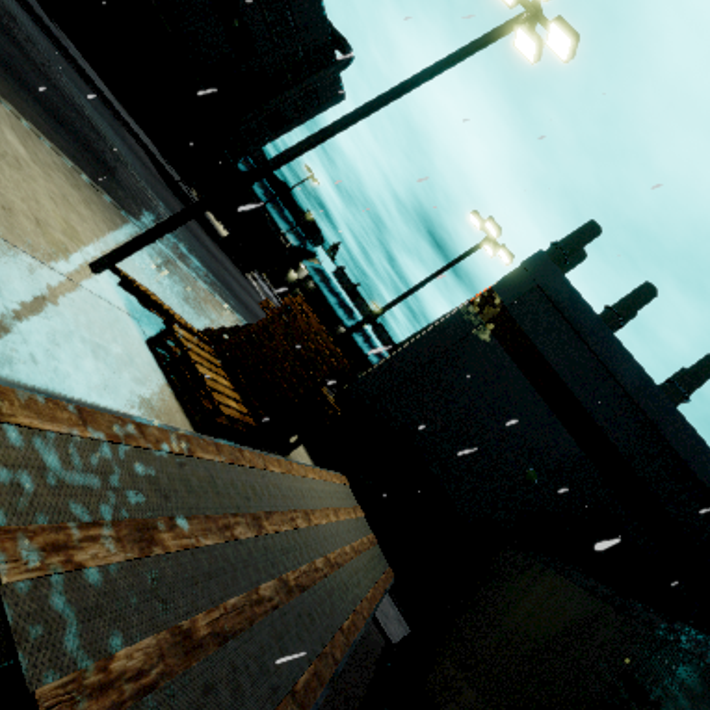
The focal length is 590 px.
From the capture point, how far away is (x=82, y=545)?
9.39ft

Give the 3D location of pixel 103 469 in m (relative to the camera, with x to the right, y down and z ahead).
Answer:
(-1.25, 0.55, 3.38)

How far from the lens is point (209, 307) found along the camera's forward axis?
66.9ft

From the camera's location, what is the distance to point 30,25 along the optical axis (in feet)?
81.2

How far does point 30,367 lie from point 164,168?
35.3 metres

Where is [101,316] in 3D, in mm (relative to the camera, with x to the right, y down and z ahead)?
(-3841, -687, 9949)

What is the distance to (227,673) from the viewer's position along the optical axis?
3568 mm

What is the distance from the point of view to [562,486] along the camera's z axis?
19.5 metres

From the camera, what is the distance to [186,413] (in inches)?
428

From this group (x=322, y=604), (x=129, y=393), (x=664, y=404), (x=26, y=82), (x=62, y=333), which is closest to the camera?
(x=322, y=604)

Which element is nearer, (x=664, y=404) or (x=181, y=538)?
(x=181, y=538)

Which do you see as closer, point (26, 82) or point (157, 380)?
point (157, 380)

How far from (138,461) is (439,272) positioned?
740 inches

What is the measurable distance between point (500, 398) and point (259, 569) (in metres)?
16.6

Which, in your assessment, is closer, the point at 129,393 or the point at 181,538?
the point at 181,538

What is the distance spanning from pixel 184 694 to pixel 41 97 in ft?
62.3

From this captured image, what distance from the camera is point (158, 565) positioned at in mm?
3438

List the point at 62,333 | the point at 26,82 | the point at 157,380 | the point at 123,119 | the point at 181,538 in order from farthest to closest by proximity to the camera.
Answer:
the point at 123,119, the point at 26,82, the point at 157,380, the point at 62,333, the point at 181,538

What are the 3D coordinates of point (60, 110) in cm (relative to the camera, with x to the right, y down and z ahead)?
(-899, -773, 1915)

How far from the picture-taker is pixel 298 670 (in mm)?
4590

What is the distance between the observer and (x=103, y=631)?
2738 mm

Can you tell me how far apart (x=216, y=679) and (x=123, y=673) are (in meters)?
0.85

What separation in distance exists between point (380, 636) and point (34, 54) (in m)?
21.4
